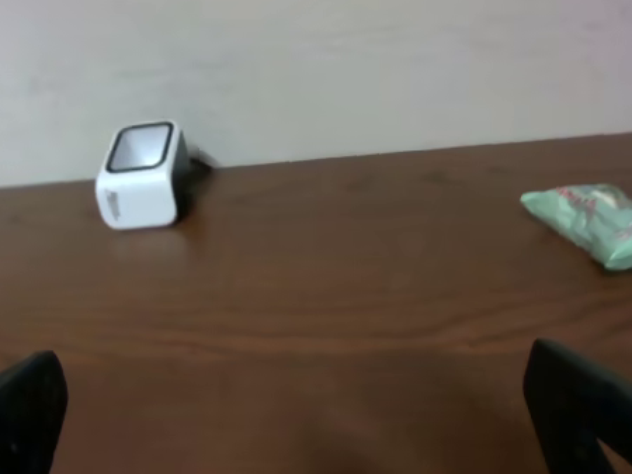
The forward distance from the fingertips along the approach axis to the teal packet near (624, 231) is 9.2 in.
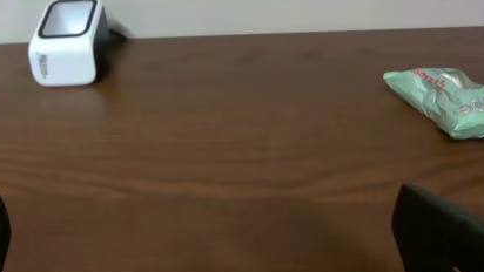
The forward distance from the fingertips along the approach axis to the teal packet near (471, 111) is 9.1 in.
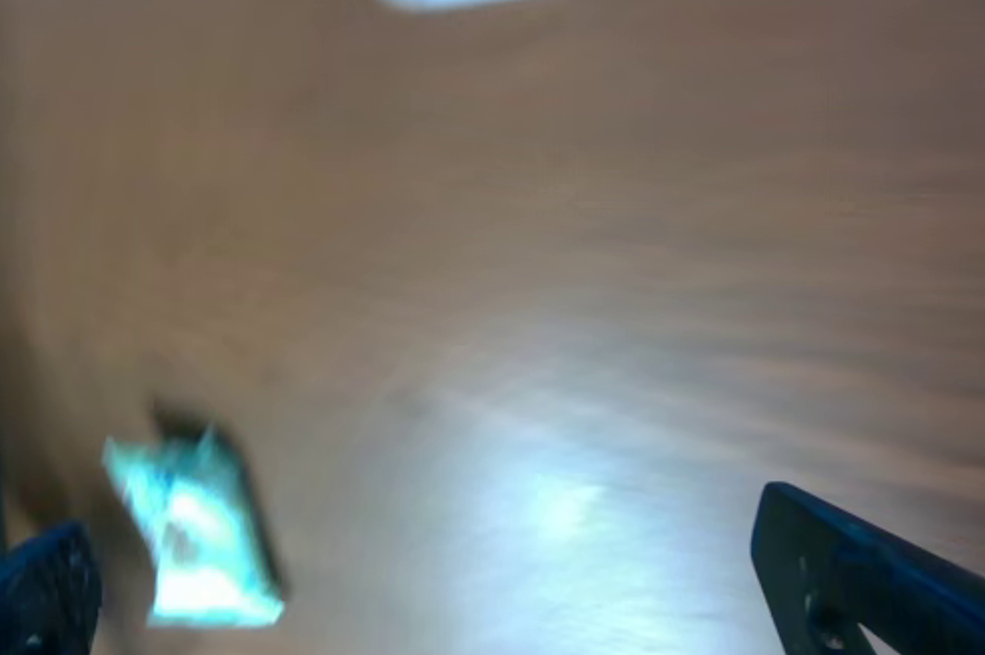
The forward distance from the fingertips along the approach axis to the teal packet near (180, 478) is 9.3 in.
